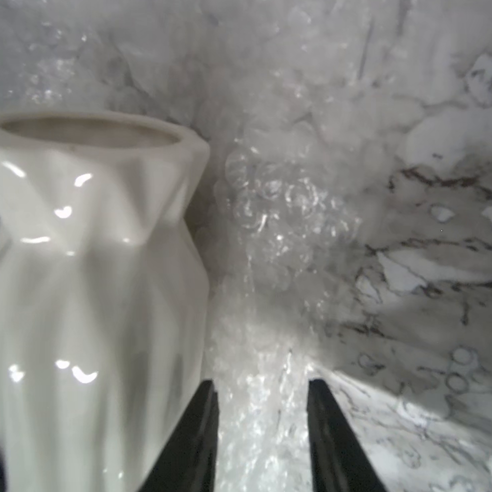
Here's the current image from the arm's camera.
* **the vase at (90, 299) left/right of gripper:** left
* **TCP vertical move in camera frame for the vase at (90, 299):** up
